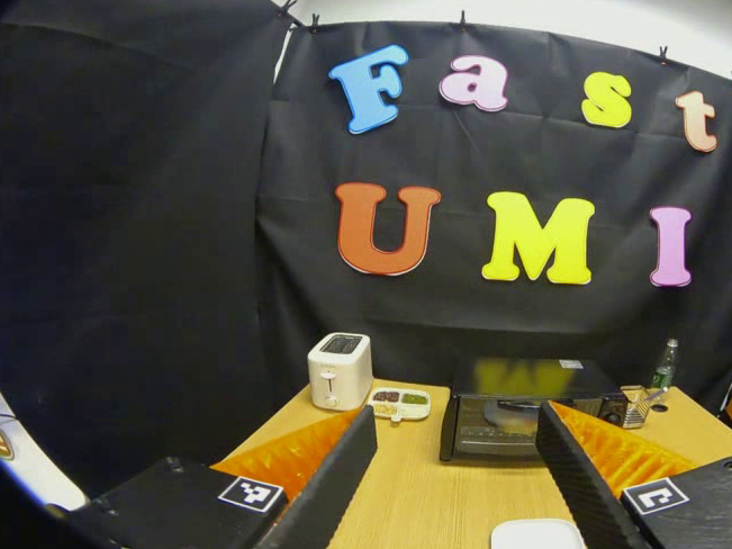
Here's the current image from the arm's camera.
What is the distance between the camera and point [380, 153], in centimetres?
approx. 108.9 centimetres
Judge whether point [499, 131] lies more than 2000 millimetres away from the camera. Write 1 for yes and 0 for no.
0
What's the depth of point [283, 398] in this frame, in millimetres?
approx. 1214 millimetres
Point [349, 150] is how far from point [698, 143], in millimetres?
approx. 1235 millimetres
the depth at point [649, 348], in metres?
approx. 0.897 metres
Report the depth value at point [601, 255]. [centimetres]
approx. 94.8 centimetres
